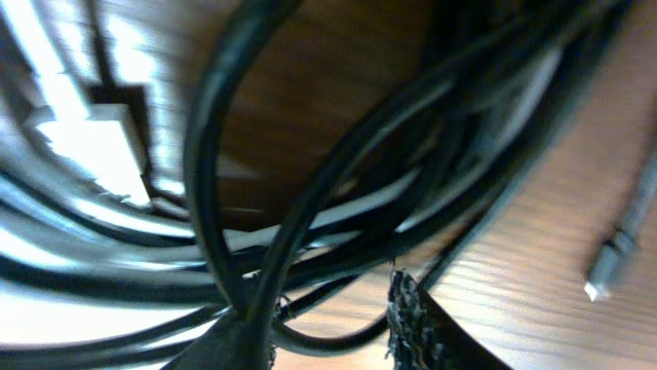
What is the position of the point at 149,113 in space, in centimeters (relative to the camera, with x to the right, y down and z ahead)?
(-3.7, -1.5, 6.9)

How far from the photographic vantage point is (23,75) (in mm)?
62

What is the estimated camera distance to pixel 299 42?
0.067 m

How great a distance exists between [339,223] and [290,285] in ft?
0.070

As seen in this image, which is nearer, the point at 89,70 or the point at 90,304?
the point at 89,70

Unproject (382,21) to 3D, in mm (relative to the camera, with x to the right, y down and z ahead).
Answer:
(12, -33, 67)

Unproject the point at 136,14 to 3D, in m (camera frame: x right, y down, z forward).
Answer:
(-0.034, -0.030, 0.060)

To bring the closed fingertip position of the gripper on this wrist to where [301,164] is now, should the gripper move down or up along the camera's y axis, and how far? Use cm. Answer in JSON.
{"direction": "up", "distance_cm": 3.9}

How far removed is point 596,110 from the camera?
0.286 feet

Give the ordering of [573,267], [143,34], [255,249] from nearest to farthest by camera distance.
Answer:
[143,34]
[255,249]
[573,267]

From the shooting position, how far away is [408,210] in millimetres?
89

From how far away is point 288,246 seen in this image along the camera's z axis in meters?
0.073

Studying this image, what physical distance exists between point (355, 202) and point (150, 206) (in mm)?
49

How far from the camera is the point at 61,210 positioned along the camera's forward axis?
7.5cm

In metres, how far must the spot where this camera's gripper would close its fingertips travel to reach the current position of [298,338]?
0.015

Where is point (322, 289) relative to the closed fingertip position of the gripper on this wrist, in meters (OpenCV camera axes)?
(-0.001, -0.003, 0.005)

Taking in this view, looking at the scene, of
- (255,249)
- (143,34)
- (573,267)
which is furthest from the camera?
(573,267)

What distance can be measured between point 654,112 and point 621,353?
148 mm

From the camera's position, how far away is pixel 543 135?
0.279 feet

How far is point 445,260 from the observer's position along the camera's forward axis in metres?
0.106

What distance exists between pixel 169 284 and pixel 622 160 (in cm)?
13.5

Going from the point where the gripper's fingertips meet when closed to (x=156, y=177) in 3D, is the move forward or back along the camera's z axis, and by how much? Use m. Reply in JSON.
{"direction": "back", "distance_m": 0.022}

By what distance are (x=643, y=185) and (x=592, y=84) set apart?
0.050m

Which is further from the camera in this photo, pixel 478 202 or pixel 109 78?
pixel 478 202

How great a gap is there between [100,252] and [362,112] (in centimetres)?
7.2

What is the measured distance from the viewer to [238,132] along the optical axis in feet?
0.246

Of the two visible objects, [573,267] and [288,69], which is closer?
[288,69]
